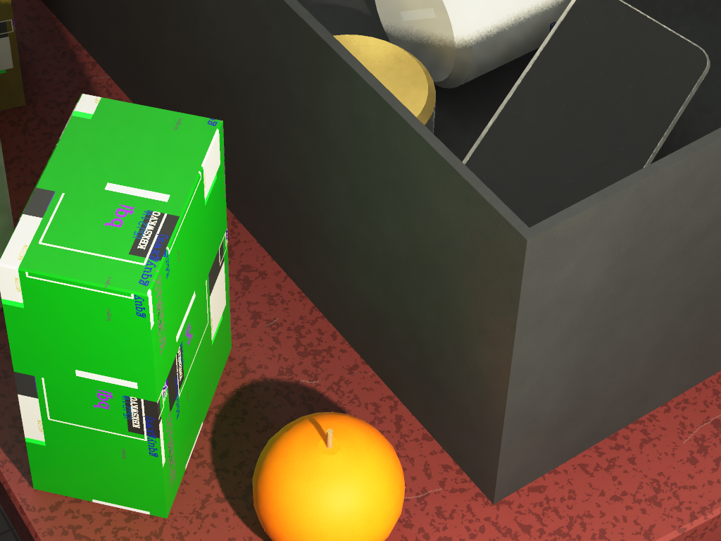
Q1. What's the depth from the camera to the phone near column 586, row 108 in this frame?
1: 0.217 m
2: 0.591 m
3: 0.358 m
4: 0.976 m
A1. 4

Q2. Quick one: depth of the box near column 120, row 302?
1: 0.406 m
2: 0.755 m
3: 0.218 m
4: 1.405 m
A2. 2

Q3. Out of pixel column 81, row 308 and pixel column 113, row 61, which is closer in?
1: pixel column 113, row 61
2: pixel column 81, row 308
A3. 2

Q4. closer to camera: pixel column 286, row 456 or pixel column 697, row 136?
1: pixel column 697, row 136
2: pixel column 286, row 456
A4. 2

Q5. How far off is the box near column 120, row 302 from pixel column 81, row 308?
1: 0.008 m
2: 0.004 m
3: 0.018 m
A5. 3

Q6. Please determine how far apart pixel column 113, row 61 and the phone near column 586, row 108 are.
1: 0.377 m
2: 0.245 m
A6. 2

